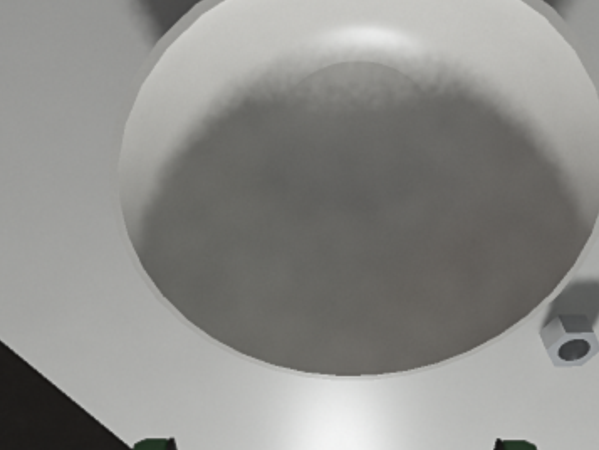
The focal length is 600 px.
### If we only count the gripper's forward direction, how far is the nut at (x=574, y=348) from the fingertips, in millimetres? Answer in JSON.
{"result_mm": 159}

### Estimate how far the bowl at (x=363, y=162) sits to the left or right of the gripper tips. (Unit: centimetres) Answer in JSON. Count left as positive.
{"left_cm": -1.1}

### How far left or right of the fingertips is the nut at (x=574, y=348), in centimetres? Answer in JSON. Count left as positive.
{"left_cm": -12.9}

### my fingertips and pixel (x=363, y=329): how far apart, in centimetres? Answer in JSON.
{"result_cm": 14.7}

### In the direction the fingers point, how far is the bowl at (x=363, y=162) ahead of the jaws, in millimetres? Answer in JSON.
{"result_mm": 153}

